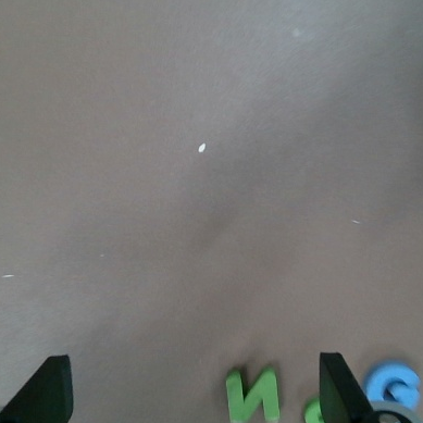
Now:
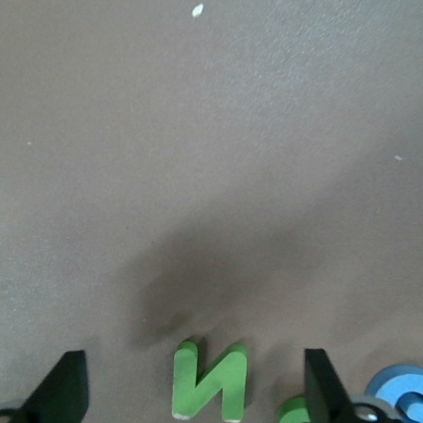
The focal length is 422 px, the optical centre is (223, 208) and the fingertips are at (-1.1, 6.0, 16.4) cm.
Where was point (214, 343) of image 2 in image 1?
[251, 368]
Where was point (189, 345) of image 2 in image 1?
[235, 373]
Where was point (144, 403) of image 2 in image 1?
[209, 419]
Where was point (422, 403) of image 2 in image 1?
[402, 387]
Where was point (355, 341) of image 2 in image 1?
[348, 349]
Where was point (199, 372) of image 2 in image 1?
[244, 390]
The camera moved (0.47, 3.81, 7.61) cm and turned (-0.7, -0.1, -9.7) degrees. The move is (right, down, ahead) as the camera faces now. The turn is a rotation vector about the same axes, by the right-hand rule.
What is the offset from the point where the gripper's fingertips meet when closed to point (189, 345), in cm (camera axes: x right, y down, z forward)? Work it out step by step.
Match in image 1: (235, 373)
Lens distortion: small
With the camera's turn undone = (235, 373) rotated by (0.7, 0.1, 9.7) degrees = (208, 367)
Disparity in y = 367 - 345 = 22 px
Pixels from centre = 367 - 208 = 159 px
Depth = (focal length * move down - pixels from centre * move ahead) / disparity = (422 * 3.81 - 159 * 7.61) / 22 = (1607.82 - 1209.99) / 22 = 397.83 / 22 = 18.1 cm
Right of the camera = (x - centre x) * depth / focal length = (189 - 223) * 18.1 / 422 = -1.5 cm
Down from the camera = (y - centre y) * depth / focal length = (345 - 208) * 18.1 / 422 = 5.9 cm
Offset = (right, down, depth) - fingertips = (-1.5, 5.9, 18.1) - (-1.1, 6.0, 16.4) = (-0.4, -0.1, 1.7) cm
Would closing now pinch that exact spot? no
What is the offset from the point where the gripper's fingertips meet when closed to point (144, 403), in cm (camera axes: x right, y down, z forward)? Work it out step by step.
Match in image 1: (209, 419)
Lens distortion: small
With the camera's turn undone = (209, 419) rotated by (0.7, 0.1, 9.7) degrees = (175, 407)
Disparity in x = 175 - 144 = 31 px
Pixels from centre = 175 - 223 = -48 px
Depth = (focal length * move right - pixels from centre * move ahead) / disparity = (422 * 0.47 - (-48) * 7.61) / 31 = (198.34 - (-365.28)) / 31 = 563.62 / 31 = 18.2 cm
Right of the camera = (x - centre x) * depth / focal length = (144 - 223) * 18.2 / 422 = -3.4 cm
Down from the camera = (y - centre y) * depth / focal length = (403 - 208) * 18.2 / 422 = 8.4 cm
Offset = (right, down, depth) - fingertips = (-3.4, 8.4, 18.2) - (-1.1, 6.0, 16.4) = (-2.3, 2.4, 1.8) cm
Would closing now pinch that exact spot? no
